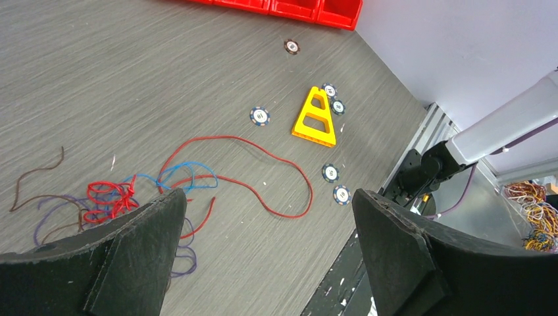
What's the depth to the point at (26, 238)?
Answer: About 34.9 cm.
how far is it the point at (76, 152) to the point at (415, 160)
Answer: About 68.0 cm.
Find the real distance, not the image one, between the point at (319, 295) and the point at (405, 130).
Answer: About 46.4 cm.
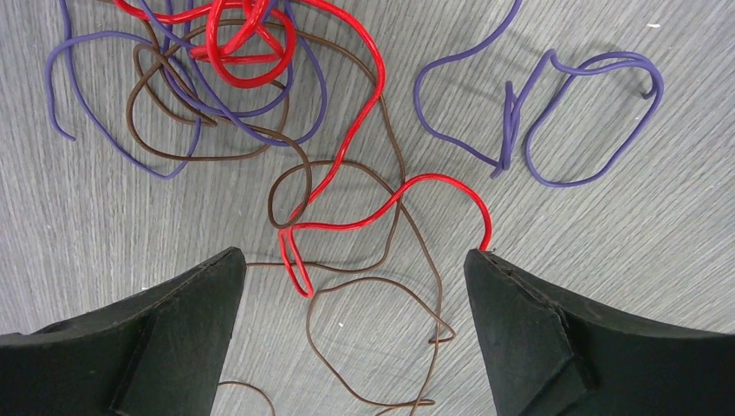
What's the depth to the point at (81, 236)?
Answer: About 20.8 cm.
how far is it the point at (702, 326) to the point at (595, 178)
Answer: About 12.9 cm.
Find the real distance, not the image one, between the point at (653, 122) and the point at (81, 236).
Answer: About 28.3 cm.
